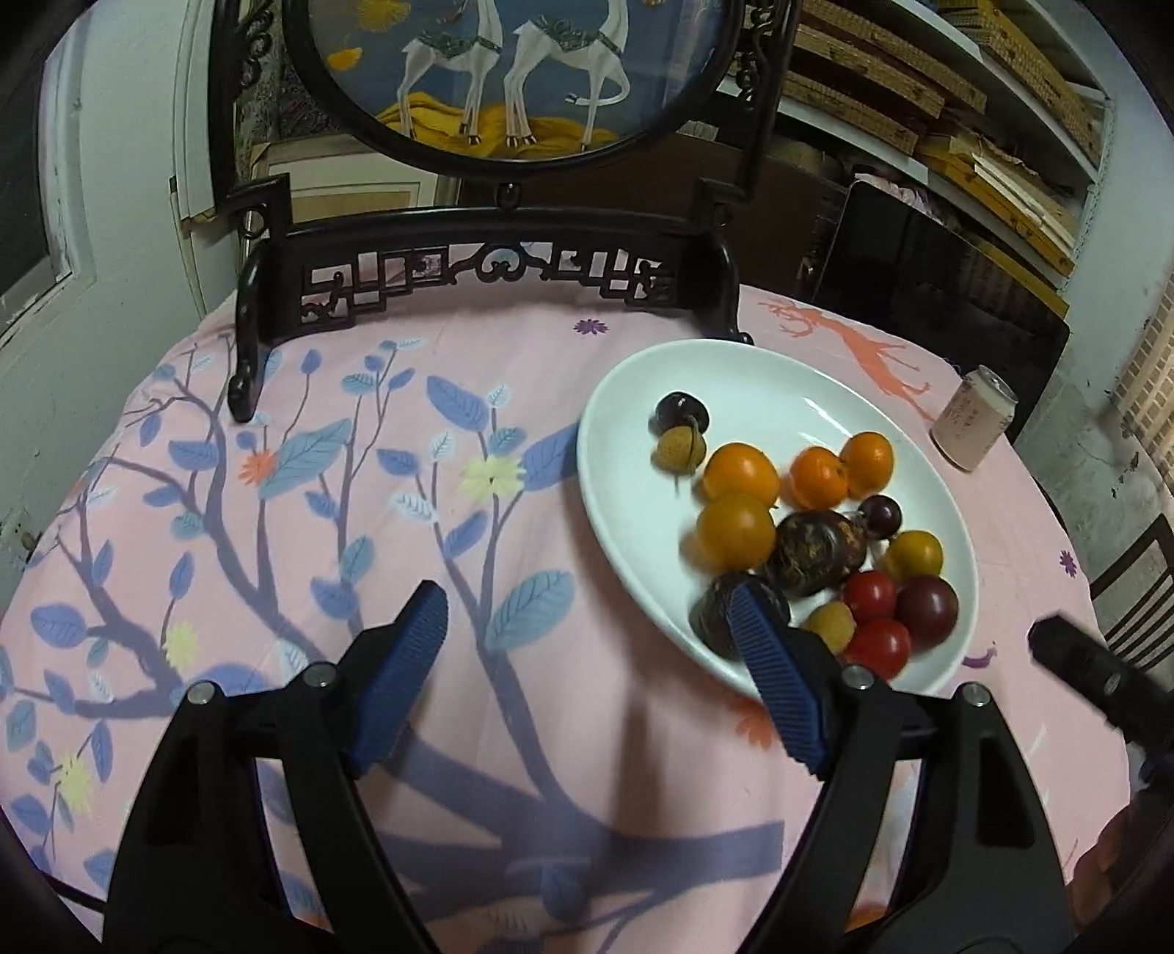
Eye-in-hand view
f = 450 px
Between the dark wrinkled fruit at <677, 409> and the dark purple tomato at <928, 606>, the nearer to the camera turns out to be the dark purple tomato.
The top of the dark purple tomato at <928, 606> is 4.5 cm above the table.
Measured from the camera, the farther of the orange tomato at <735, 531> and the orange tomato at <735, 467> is the orange tomato at <735, 467>.
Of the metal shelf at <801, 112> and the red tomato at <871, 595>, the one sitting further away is the metal shelf.
